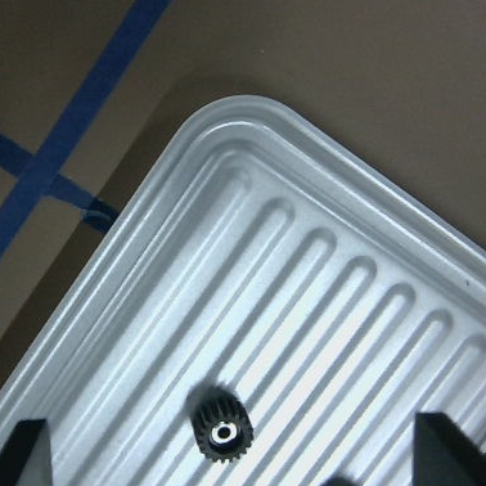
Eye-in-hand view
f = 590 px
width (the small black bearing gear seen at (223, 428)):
2.3 centimetres
